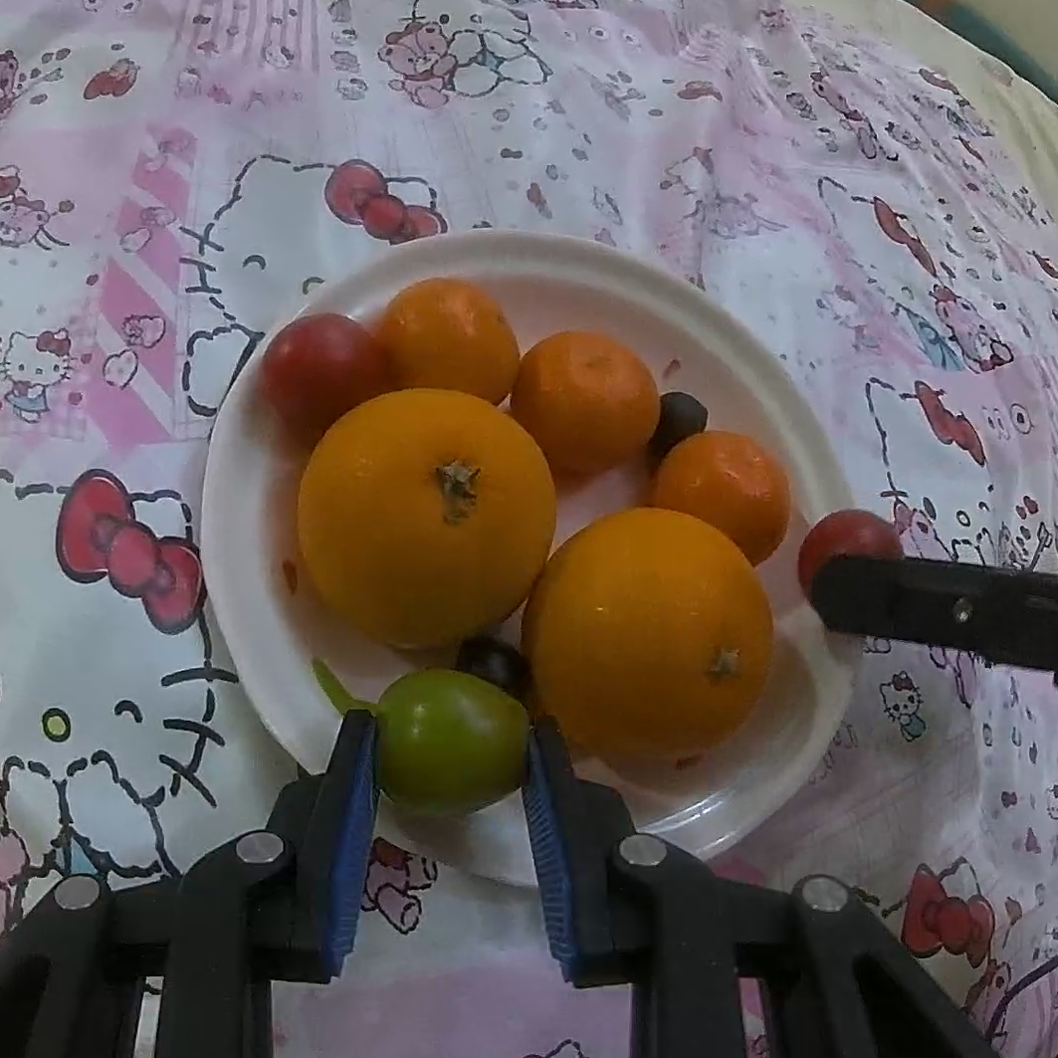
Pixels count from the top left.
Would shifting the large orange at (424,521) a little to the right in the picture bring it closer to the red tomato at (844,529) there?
yes
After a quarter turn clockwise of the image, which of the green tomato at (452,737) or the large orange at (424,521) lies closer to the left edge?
the green tomato
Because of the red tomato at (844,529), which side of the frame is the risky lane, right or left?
right
